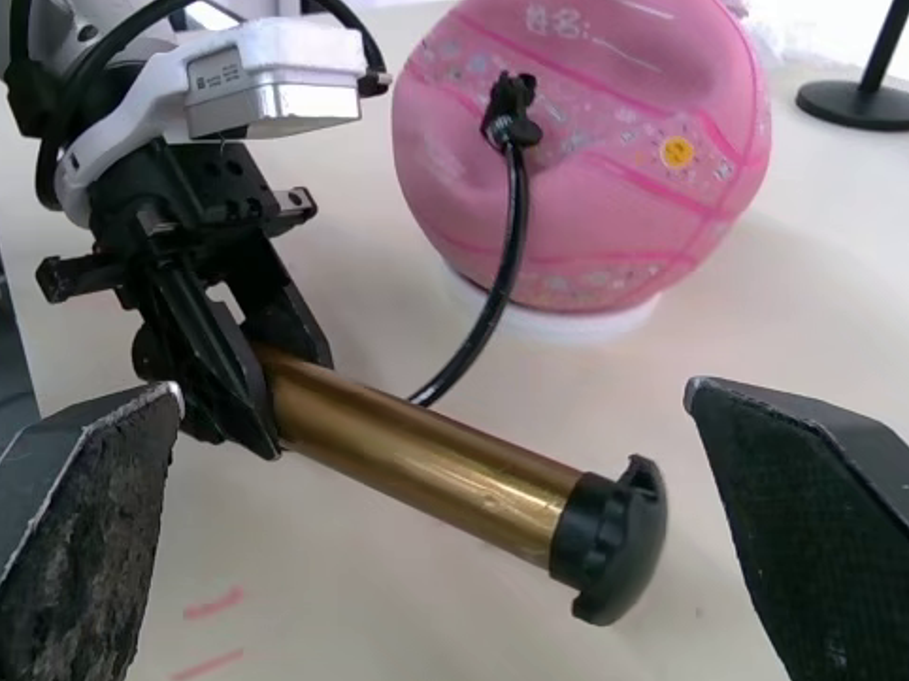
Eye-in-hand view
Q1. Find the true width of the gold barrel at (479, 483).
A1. 27 mm

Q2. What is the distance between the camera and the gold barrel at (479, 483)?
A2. 208 mm

